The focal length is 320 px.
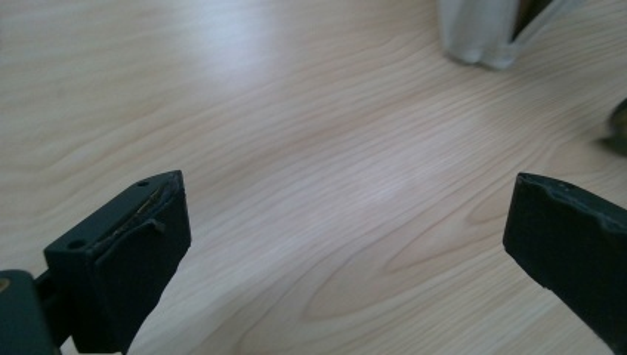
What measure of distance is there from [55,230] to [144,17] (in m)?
0.155

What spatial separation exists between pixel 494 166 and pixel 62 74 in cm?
24.9

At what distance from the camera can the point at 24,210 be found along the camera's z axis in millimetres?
141

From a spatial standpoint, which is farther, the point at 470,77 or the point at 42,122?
the point at 470,77

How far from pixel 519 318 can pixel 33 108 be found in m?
0.257

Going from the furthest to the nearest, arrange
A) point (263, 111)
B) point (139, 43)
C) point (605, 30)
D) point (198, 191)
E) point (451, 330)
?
point (605, 30)
point (139, 43)
point (263, 111)
point (198, 191)
point (451, 330)

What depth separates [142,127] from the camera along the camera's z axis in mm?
169

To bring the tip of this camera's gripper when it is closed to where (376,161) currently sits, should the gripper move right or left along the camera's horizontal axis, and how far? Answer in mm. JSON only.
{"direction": "right", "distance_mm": 23}

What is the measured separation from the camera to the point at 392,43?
0.723ft

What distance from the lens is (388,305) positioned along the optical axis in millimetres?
131

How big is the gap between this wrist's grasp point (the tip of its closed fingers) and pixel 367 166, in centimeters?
5.8

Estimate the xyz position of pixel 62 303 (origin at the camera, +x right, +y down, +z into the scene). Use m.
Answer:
(-0.042, 0.021, 0.053)

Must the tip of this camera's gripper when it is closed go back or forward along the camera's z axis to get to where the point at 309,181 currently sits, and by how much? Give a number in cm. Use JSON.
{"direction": "forward", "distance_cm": 4.7}

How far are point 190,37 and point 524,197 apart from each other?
0.211 meters

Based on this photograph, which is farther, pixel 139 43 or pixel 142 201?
pixel 139 43

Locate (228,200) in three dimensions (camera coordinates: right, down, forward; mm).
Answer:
(-40, 11, 150)

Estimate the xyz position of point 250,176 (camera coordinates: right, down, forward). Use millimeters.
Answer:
(-31, 0, 158)

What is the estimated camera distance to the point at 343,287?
5.26 inches

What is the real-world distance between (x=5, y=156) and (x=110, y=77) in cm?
6.5

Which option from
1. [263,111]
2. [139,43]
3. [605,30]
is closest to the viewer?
[263,111]

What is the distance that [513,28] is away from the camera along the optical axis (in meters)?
0.189

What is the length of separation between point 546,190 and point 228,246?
115 mm

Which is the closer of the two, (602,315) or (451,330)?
(602,315)

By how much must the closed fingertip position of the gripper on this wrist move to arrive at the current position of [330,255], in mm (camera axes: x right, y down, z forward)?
(-2, 32, 29)

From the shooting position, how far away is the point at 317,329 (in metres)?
0.125

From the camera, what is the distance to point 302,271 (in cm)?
13.6

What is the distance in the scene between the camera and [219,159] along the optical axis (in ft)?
0.531
